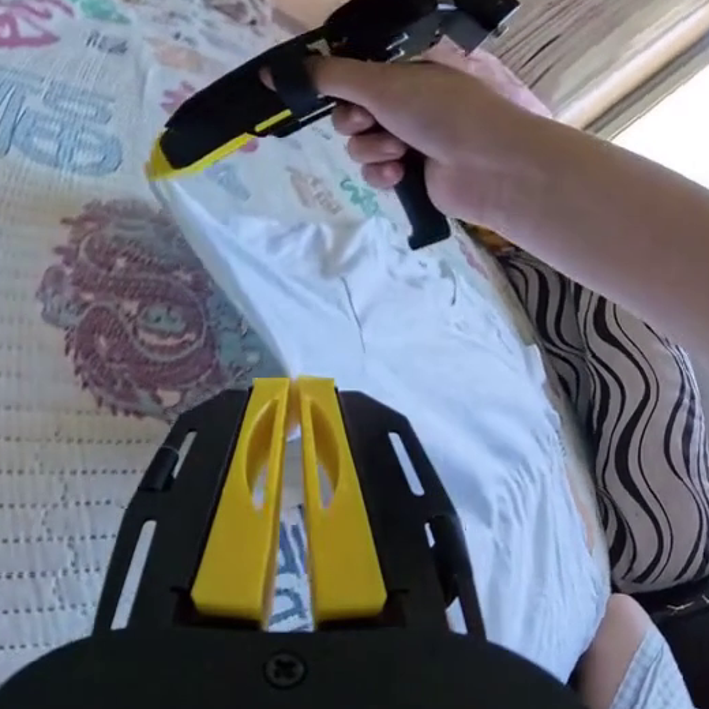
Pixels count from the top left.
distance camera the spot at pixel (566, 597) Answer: 46.1 cm
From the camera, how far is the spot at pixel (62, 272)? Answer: 18.9 cm
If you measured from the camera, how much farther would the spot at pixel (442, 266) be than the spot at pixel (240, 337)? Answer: 42.4 cm
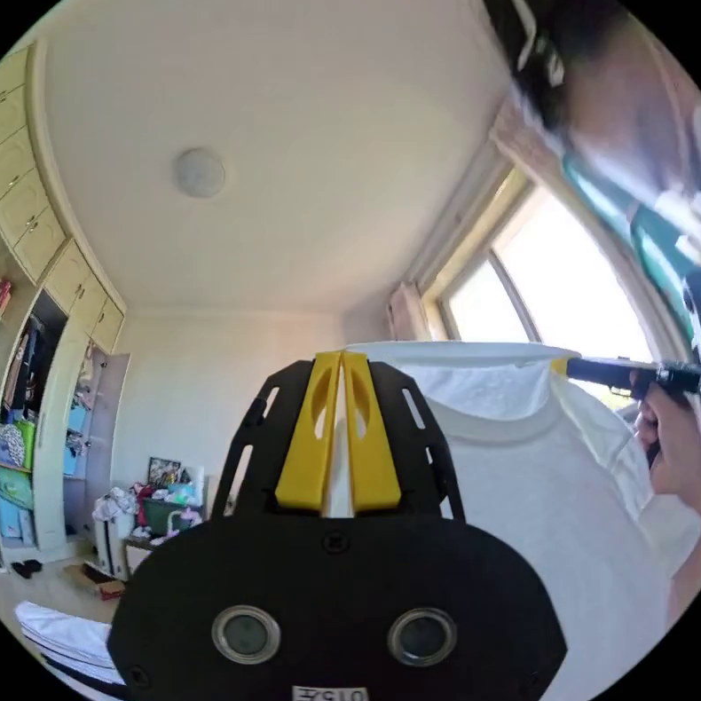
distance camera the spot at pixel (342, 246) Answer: 232.1 cm
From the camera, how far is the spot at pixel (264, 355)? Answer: 289.2 cm
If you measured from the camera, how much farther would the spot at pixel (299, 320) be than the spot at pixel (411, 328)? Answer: 65.9 cm
